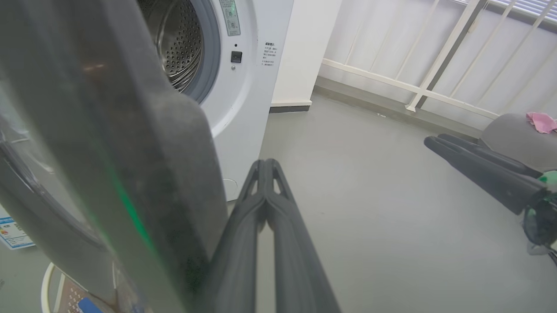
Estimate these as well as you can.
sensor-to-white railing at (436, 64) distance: 1.544 meters
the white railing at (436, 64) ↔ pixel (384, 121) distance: 0.579 meters
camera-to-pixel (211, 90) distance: 0.450 meters
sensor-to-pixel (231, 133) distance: 0.521 meters
